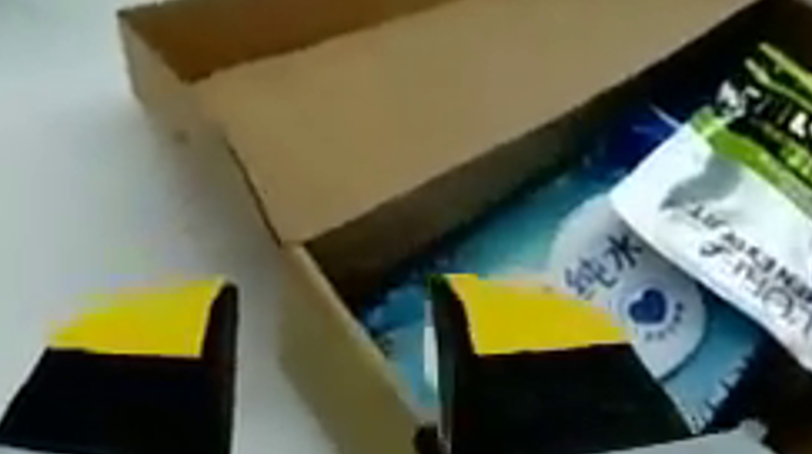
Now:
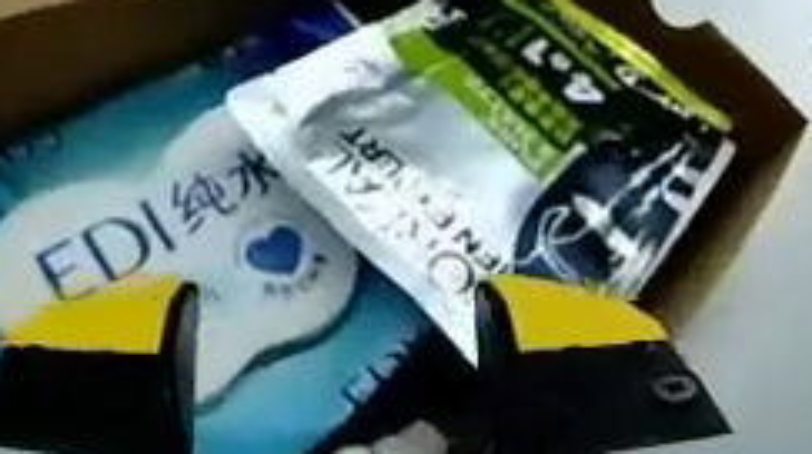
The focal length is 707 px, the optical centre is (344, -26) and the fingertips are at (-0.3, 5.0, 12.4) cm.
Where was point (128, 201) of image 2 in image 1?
[535, 288]
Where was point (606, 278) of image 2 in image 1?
out of view
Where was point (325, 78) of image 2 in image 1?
[668, 171]
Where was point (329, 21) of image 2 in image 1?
[655, 124]
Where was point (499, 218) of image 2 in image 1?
[801, 257]
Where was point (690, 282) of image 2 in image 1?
out of view
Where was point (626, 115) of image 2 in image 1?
out of view
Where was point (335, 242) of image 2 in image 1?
[694, 292]
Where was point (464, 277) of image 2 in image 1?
[785, 303]
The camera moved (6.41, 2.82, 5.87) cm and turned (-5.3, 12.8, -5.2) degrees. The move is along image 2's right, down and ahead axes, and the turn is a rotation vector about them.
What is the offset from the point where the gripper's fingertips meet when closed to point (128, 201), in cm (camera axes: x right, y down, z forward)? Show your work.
In image 1: (535, 288)
Lens distortion: too large to triangulate
Depth by eye ≈ 18.0 cm
Right of the camera ≈ -5.9 cm
Down from the camera ≈ 6.2 cm
Offset = (right, down, depth) - fingertips = (-5.9, 6.2, 18.0) - (-0.3, 5.0, 12.4) = (-5.6, 1.2, 5.6) cm
Between the fingers? no
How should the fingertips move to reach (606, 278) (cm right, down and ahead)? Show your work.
In image 1: out of view, so can't triangulate
Depth by eye ≈ 17.6 cm
Right of the camera ≈ 7.4 cm
Down from the camera ≈ 8.6 cm
Offset = (right, down, depth) - fingertips = (7.4, 8.6, 17.6) - (-0.3, 5.0, 12.4) = (7.7, 3.6, 5.2) cm
Between the fingers? no
